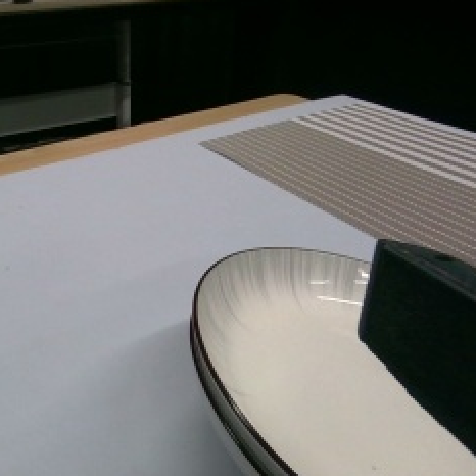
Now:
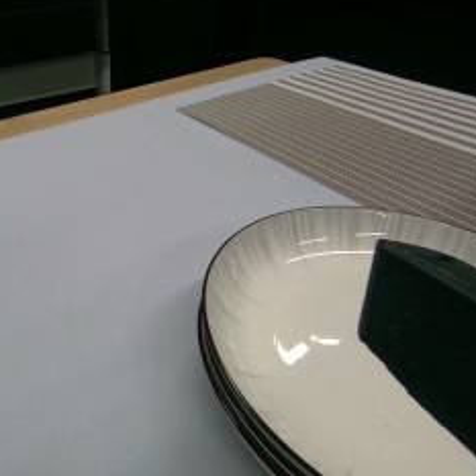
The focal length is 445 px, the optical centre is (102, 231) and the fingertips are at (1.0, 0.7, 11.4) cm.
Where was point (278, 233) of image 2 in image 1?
[275, 268]
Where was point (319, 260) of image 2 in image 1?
[313, 302]
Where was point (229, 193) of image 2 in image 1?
[248, 226]
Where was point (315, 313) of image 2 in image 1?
[306, 349]
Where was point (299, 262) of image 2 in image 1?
[292, 299]
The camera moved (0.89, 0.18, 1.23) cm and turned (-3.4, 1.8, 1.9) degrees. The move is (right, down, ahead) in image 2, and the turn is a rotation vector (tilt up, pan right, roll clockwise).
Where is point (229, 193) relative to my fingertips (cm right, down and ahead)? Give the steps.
Match in image 1: (248, 226)
Lens distortion: small
Without the rotation = (248, 226) rotated by (3.4, -1.8, -1.9) degrees = (232, 195)
Disparity in x = 232 - 229 = 3 px, too small to triangulate
Estimated depth ≈ 36.0 cm
Right of the camera = (x - centre x) * depth / focal length = (229 - 102) * 36.0 / 445 = 10.3 cm
Down from the camera = (y - centre y) * depth / focal length = (193 - 231) * 36.0 / 445 = -3.1 cm
From the fingertips = (right, down, depth) - fingertips = (10.3, -3.1, 36.0) - (1.0, 0.7, 11.4) = (9.3, -3.8, 24.6) cm
Between the fingers? no
